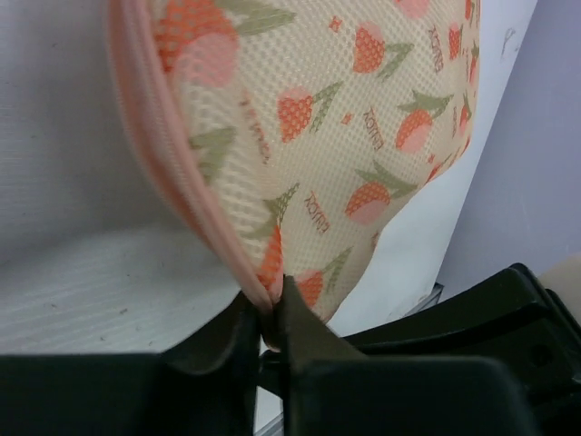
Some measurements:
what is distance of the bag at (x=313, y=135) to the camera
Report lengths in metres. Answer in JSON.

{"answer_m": 0.147}

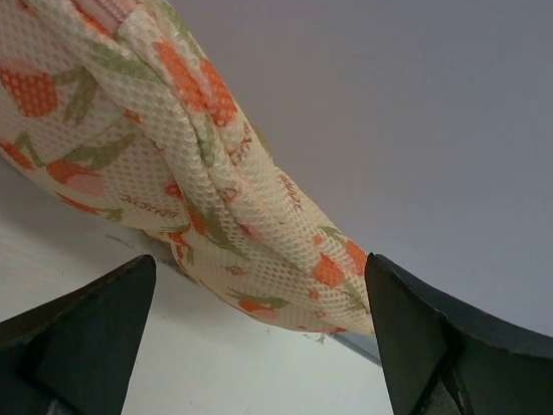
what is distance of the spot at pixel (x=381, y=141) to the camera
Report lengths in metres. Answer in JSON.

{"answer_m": 0.217}

